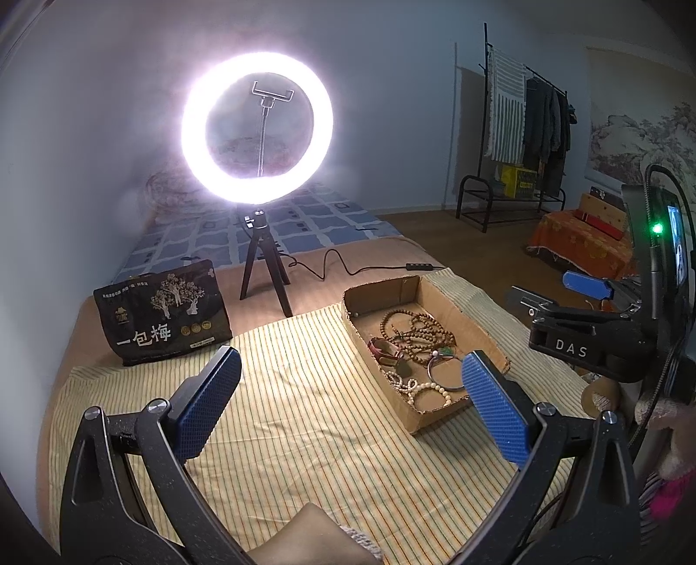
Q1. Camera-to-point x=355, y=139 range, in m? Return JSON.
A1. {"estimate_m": 1.67}

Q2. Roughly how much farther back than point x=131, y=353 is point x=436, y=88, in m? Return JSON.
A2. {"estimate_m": 1.30}

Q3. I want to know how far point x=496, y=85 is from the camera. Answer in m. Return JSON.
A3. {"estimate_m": 1.36}

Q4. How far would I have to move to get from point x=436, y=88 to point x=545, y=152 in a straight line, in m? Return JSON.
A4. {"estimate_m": 1.04}

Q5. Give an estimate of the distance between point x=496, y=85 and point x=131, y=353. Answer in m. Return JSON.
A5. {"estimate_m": 2.32}

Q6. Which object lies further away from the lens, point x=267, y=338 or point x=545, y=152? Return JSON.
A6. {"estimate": "point x=545, y=152"}

